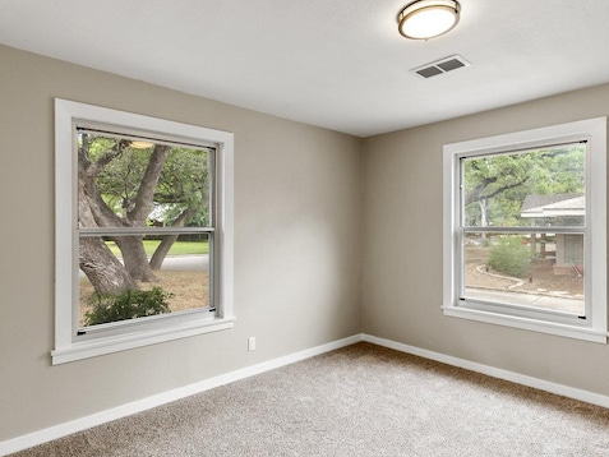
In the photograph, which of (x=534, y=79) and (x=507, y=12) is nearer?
(x=507, y=12)

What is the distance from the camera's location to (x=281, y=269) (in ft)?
13.0

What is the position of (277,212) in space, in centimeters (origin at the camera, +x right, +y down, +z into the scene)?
(-25, -15, 392)

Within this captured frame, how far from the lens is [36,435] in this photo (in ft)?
8.35

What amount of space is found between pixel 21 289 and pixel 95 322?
55 cm

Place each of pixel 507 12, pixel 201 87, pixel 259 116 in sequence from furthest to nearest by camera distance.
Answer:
pixel 259 116 → pixel 201 87 → pixel 507 12

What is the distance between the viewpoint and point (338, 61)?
263 centimetres

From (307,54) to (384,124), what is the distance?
1.79 metres

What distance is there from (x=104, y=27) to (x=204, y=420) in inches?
99.1

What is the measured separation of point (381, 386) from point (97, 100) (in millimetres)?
3055

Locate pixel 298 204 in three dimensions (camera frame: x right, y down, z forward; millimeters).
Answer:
(-61, -236, 4103)

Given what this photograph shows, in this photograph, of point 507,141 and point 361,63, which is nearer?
point 361,63

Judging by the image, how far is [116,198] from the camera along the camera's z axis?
3025 millimetres

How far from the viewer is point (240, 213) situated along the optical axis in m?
3.63

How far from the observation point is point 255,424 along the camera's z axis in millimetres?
2778

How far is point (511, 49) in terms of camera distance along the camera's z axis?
2.40 metres

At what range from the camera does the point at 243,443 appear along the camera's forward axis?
2536mm

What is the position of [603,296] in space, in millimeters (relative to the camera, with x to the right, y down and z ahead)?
(2230, 510, 2980)

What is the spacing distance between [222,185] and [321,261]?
4.59 ft

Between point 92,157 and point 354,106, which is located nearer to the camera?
point 92,157

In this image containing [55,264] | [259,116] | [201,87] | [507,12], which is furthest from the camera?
[259,116]

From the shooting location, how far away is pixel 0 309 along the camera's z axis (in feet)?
8.01

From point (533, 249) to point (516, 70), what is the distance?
155cm
